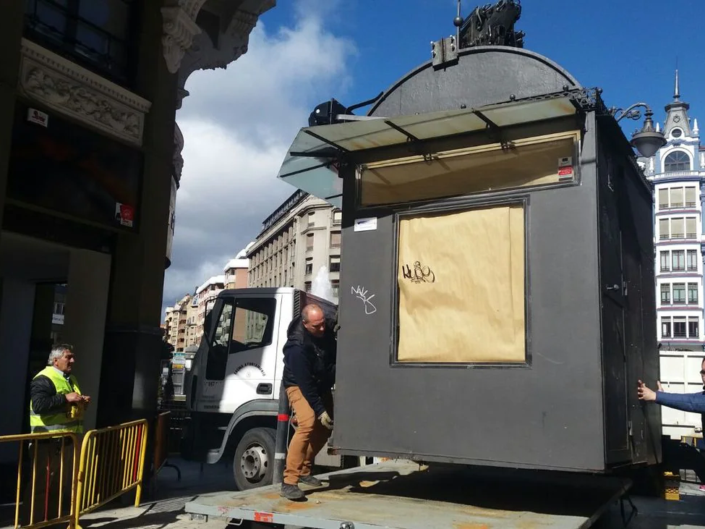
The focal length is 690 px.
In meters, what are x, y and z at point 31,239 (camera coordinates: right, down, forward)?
(-3.85, -0.30, 8.20)

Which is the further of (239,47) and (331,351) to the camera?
(239,47)

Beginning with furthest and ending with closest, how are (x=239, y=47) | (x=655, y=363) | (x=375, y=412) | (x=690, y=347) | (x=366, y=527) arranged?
(x=690, y=347), (x=239, y=47), (x=655, y=363), (x=375, y=412), (x=366, y=527)

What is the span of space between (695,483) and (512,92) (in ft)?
35.0

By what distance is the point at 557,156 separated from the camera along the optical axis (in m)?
4.98

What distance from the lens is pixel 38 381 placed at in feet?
20.9

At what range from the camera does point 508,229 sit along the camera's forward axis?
5057 millimetres

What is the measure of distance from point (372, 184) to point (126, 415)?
4914 mm

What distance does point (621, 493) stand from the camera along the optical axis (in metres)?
6.03

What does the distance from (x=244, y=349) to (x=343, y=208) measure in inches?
173

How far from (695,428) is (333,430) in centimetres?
966

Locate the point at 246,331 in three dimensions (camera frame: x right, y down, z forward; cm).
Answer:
(-149, 94, 968)

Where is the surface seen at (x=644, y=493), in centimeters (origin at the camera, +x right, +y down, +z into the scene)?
(416, 326, 982)

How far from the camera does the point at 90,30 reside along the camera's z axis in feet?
28.9

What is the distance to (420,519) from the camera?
4373 millimetres

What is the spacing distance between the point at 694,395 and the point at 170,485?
752cm

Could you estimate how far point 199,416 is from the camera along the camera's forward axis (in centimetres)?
979

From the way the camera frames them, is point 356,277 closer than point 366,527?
No

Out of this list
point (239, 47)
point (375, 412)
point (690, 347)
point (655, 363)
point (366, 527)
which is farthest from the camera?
point (690, 347)

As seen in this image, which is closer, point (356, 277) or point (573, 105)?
point (573, 105)

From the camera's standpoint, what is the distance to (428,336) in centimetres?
523

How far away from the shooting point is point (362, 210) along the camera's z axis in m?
5.74

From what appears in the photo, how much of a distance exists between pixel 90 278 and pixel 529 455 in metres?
6.46
